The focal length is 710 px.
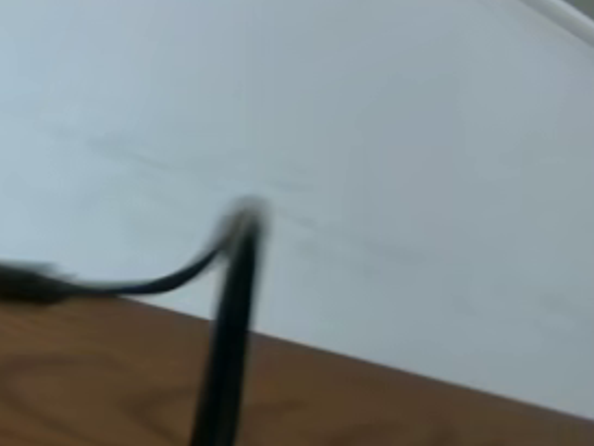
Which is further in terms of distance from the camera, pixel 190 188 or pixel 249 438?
pixel 249 438

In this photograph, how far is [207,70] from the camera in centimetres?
44.4

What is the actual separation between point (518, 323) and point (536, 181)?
0.203 m

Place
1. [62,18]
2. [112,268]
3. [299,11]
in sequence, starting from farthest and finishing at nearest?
[112,268] → [299,11] → [62,18]

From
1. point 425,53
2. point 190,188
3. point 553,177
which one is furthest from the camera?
point 553,177

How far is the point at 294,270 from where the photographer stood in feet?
1.980

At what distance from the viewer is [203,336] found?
0.613m

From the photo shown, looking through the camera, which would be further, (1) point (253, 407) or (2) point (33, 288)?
(1) point (253, 407)

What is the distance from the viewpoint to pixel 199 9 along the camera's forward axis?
1.352 ft

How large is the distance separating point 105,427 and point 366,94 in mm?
294

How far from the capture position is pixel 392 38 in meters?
0.459

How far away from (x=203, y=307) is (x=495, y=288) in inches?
10.64

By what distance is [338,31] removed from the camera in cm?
44.6

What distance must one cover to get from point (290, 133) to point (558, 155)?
21.2 cm

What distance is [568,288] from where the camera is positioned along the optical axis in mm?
710

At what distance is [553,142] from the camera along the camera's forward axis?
1.839 ft

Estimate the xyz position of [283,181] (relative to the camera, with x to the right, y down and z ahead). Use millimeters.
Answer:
(-12, -30, 527)

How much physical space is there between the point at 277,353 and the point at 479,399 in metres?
0.286

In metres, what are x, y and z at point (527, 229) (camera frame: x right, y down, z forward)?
(0.189, 0.007, 0.631)

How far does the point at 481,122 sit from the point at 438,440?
350mm

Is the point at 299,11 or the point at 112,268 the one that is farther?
the point at 112,268

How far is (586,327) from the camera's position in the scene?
2.534 feet

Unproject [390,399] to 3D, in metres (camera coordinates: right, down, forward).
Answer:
(0.090, 0.176, 0.722)
